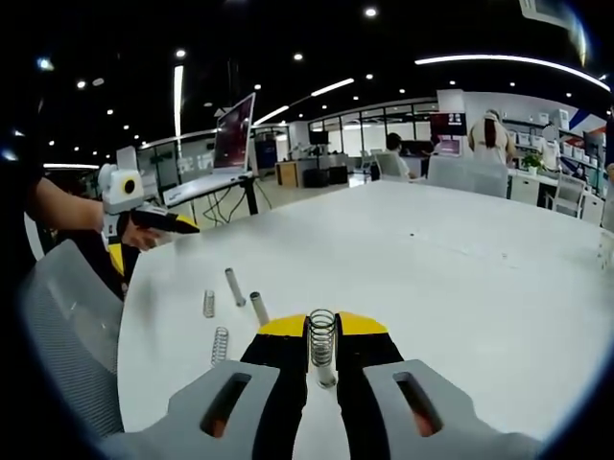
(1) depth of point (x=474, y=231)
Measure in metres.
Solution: I'd estimate 0.386 metres.
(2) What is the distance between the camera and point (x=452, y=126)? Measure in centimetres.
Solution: It's about 224.1 centimetres away.
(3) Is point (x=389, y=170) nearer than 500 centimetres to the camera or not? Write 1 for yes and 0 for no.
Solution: 1
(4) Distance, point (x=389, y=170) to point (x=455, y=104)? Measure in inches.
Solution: Approximately 132.7 inches.
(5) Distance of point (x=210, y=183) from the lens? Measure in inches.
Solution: Point (x=210, y=183) sits about 21.1 inches away.
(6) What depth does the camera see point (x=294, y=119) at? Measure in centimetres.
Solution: 522.5 centimetres or so.
